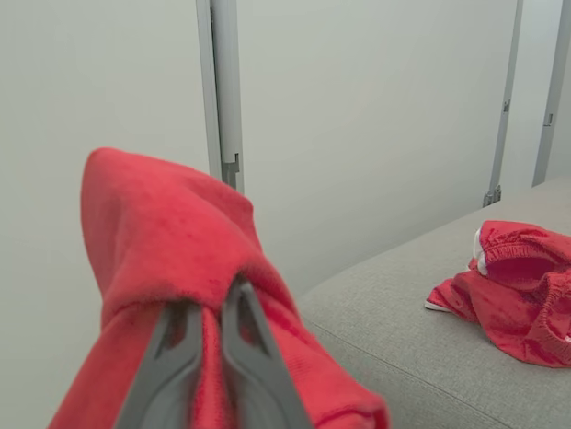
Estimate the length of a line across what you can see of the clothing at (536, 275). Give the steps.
Actual size ~ 12.4 cm
Edge pixels: (497, 345), (560, 235)
Size in pixels = sqrt((560 - 497)**2 + (345 - 235)**2) = 127 px
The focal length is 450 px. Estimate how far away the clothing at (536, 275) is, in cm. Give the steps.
Depth = focal length * actual size / size in pixels = 450 * 12.4 / 127 = 43.9 cm
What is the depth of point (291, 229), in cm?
95.5
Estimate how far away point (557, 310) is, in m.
0.42
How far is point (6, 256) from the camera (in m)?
0.61
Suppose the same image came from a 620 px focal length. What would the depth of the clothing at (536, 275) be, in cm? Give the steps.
Depth = focal length * actual size / size in pixels = 620 * 12.4 / 127 = 60.5 cm
